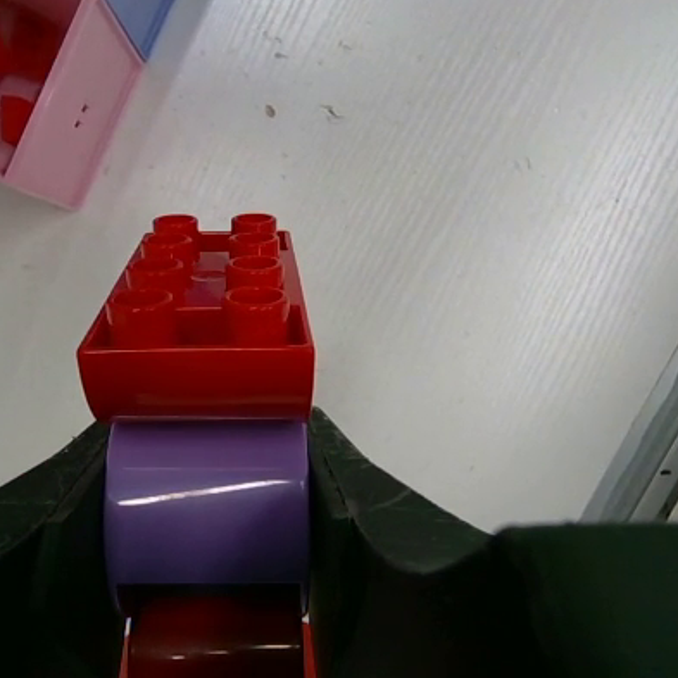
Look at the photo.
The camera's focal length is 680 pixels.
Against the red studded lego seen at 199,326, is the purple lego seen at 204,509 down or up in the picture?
down

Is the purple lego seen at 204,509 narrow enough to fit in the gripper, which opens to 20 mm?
no

